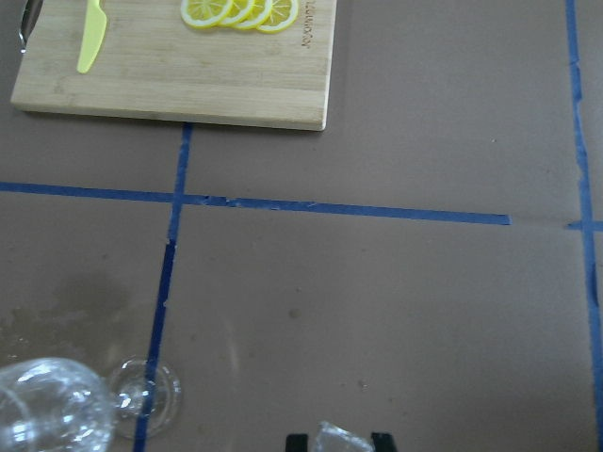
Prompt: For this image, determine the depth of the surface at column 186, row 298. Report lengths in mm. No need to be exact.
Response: approximately 412 millimeters

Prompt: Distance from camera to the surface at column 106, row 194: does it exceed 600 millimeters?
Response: no

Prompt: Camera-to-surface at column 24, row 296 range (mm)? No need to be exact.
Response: approximately 419 millimeters

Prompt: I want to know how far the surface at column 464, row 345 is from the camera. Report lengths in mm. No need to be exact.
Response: approximately 389 millimeters

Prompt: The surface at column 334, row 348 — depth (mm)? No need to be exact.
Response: approximately 394 millimeters

